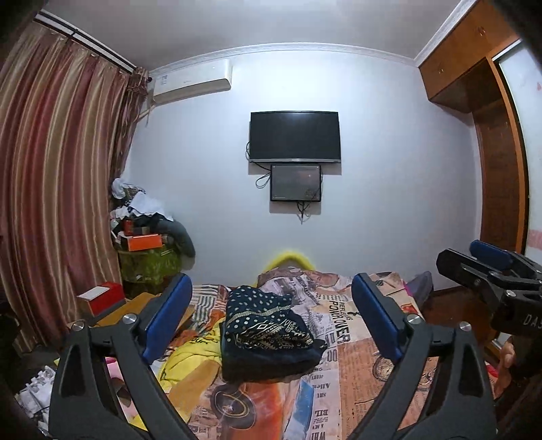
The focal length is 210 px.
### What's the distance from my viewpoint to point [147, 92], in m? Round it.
Roughly 1.7 m.

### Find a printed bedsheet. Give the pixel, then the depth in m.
[356, 355], 0.4 m

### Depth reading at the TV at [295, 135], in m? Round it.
Roughly 1.5 m.

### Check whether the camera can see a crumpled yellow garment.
Yes.

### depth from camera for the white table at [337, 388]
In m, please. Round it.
Can't see any white table.

